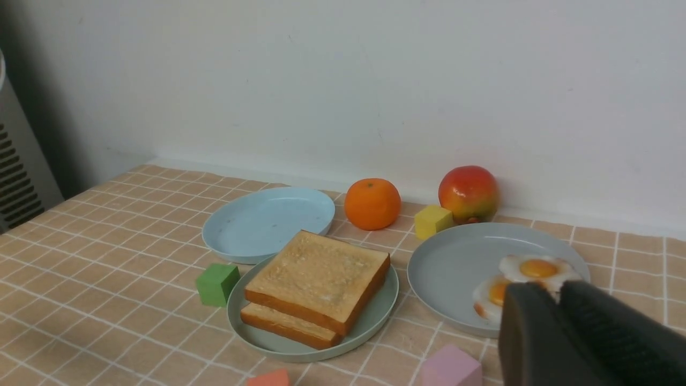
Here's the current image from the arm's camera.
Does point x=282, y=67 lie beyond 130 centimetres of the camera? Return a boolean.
False
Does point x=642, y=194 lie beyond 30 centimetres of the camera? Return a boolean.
True
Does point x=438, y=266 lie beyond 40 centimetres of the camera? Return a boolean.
True
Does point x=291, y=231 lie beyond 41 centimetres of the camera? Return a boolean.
True
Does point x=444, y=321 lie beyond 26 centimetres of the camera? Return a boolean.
True
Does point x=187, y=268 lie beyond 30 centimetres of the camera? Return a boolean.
True
